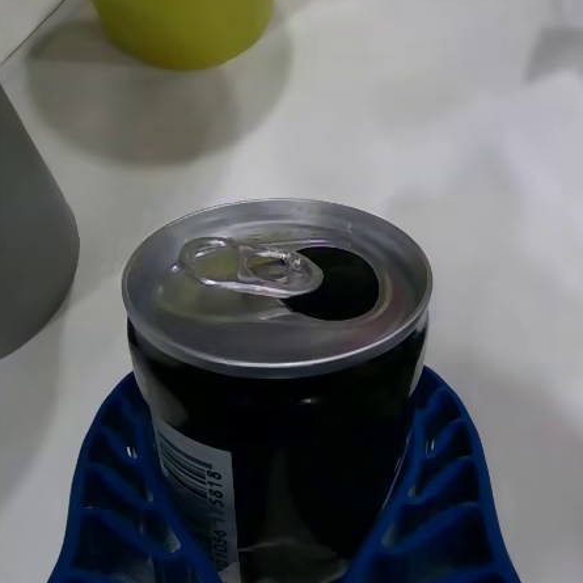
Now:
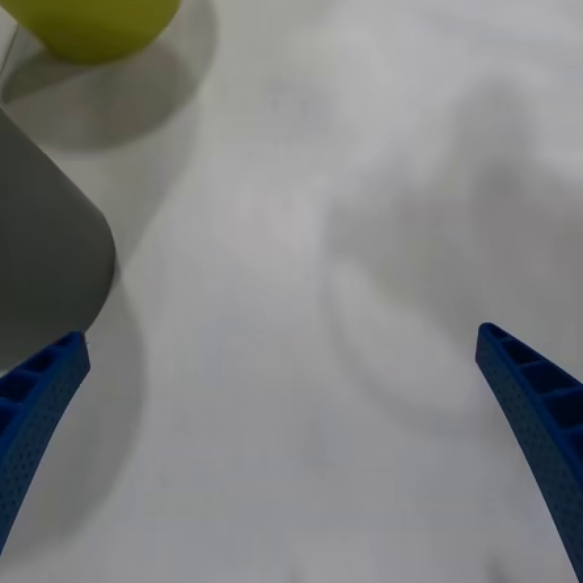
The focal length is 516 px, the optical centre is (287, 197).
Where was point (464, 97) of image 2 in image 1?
[507, 283]
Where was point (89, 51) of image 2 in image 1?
[143, 48]
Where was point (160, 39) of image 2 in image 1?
[223, 68]
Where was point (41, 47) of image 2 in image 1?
[93, 16]
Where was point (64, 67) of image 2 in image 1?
[110, 48]
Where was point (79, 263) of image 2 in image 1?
[24, 294]
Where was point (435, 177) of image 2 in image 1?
[444, 359]
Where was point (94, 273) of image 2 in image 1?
[38, 304]
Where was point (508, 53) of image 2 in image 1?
[571, 256]
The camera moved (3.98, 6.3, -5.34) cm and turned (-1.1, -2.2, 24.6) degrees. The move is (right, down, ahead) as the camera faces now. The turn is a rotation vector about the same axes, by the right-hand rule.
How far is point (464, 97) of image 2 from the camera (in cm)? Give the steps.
Same point in image 1: (507, 283)
Lens distortion: small
Corrected for the turn = (507, 283) rotated by (1.1, 2.2, -24.6) degrees = (544, 169)
Shift in x = 544 − 464 = 80 px
Pixels from centre = 544 − 287 = 257 px
Depth = (focal length × move right − pixels from centre × move ahead) / shift = (516 × 3.98 − 257 × (-5.34)) / 80 = (2053.68 − (-1372.38)) / 80 = 3426.06 / 80 = 42.8 cm
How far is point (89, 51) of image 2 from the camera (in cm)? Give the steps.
Same point in image 1: (143, 48)
Lens distortion: small
Corrected for the turn = (143, 48) rotated by (1.1, 2.2, -24.6) degrees = (113, 108)
Shift in y = 108 − 51 = 57 px
Pixels from centre = 108 − 197 = -89 px
Depth = (focal length × move down − pixels from centre × move ahead) / shift = (516 × 6.3 − (-89) × (-5.34)) / 57 = (3250.8 − 475.26) / 57 = 2775.54 / 57 = 48.7 cm
